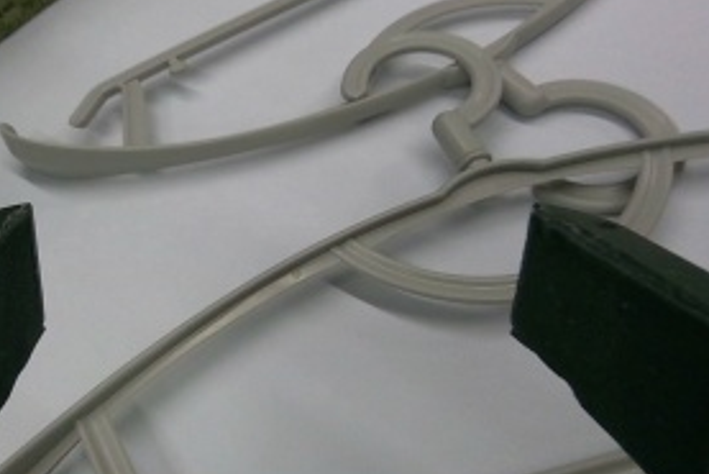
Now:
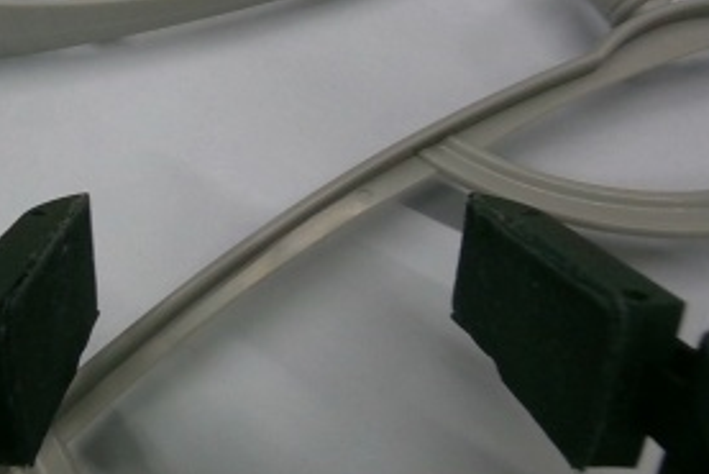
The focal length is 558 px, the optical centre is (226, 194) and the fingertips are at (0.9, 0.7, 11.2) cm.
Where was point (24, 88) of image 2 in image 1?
[89, 201]
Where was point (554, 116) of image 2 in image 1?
[425, 229]
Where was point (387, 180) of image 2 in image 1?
[310, 266]
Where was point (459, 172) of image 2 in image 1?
[355, 263]
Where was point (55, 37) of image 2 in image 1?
[112, 168]
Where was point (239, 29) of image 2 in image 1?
[232, 166]
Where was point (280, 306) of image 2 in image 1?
[245, 344]
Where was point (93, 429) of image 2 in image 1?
[123, 415]
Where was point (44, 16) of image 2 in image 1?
[107, 156]
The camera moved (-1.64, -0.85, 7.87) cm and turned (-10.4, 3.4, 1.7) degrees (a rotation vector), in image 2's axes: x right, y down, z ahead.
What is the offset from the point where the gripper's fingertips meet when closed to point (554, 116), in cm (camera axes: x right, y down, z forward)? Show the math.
Same point in image 1: (425, 229)
Lens distortion: small
With the camera's turn undone = (425, 229) rotated by (10.4, -3.4, -1.7) degrees = (389, 122)
Shift in x = 389 - 554 = -165 px
Pixels from centre = 389 - 226 = 163 px
Depth = (focal length * move right - pixels from centre * move ahead) / shift = (558 * (-1.64) - 163 * 7.87) / (-165) = (-915.12 - 1282.81) / (-165) = -2197.93 / (-165) = 13.3 cm
Right of the camera = (x - centre x) * depth / focal length = (554 - 226) * 13.3 / 558 = 7.8 cm
Down from the camera = (y - centre y) * depth / focal length = (116 - 194) * 13.3 / 558 = -1.9 cm
Offset = (right, down, depth) - fingertips = (7.8, -1.9, 13.3) - (0.9, 0.7, 11.2) = (6.9, -2.6, 2.1) cm
Is that point where the fingertips would close? no
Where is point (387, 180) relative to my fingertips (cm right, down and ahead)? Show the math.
Same point in image 1: (310, 266)
Lens distortion: small
With the camera's turn undone = (310, 266) rotated by (10.4, -3.4, -1.7) degrees = (276, 162)
Shift in x = 276 - 387 = -111 px
Pixels from centre = 276 - 226 = 50 px
Depth = (focal length * move right - pixels from centre * move ahead) / shift = (558 * (-1.64) - 50 * 7.87) / (-111) = (-915.12 - 393.5) / (-111) = -1308.62 / (-111) = 11.8 cm
Right of the camera = (x - centre x) * depth / focal length = (387 - 226) * 11.8 / 558 = 3.4 cm
Down from the camera = (y - centre y) * depth / focal length = (180 - 194) * 11.8 / 558 = -0.3 cm
Offset = (right, down, depth) - fingertips = (3.4, -0.3, 11.8) - (0.9, 0.7, 11.2) = (2.5, -1.0, 0.6) cm
Is that point where the fingertips would close? maybe
